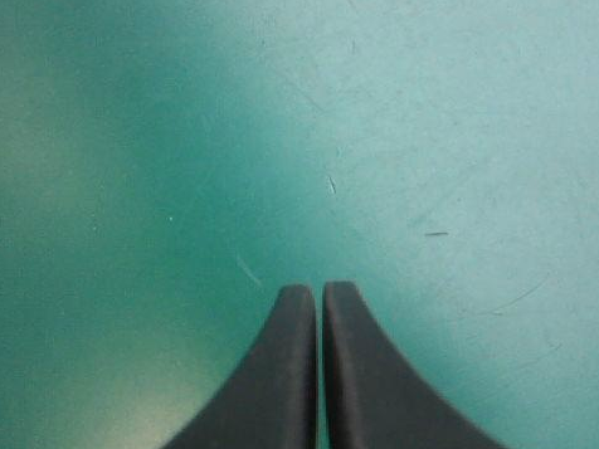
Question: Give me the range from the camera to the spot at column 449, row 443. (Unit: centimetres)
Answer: Roughly 6.9 centimetres.

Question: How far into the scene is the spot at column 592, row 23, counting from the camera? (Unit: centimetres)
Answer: That's 27.8 centimetres.

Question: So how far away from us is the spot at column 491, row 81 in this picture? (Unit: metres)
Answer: Looks like 0.282 metres.

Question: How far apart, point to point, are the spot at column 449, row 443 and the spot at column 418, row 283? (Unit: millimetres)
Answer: Around 211 millimetres, point to point.

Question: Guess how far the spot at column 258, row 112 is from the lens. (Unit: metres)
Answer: Roughly 0.301 metres.

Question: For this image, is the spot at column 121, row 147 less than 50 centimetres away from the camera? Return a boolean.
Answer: true

